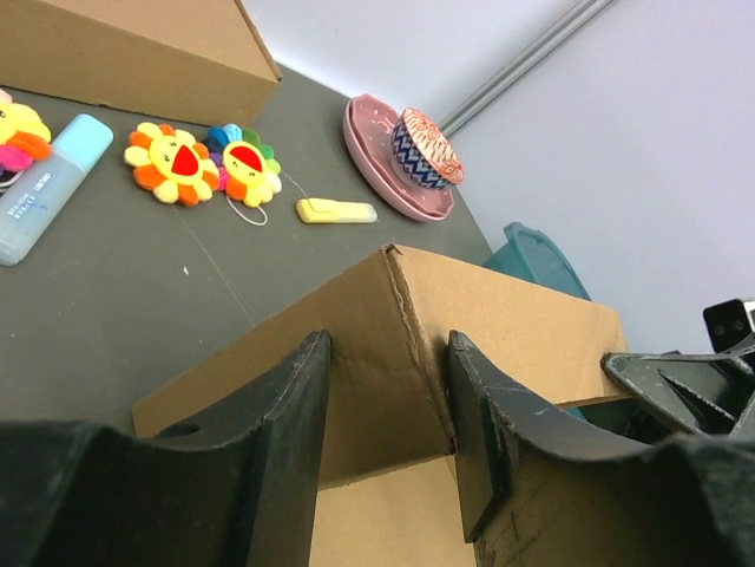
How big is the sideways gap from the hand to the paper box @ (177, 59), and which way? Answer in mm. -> Looks like 151 mm to the left.
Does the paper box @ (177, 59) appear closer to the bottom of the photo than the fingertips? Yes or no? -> No.
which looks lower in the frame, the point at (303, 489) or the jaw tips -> The point at (303, 489) is lower in the frame.
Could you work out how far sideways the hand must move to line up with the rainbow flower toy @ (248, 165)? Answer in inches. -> 4.6 in to the left, approximately.
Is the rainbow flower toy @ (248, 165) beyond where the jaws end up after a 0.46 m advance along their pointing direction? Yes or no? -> No.
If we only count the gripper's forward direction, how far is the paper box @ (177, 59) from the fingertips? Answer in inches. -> I'd say 9.9 in.
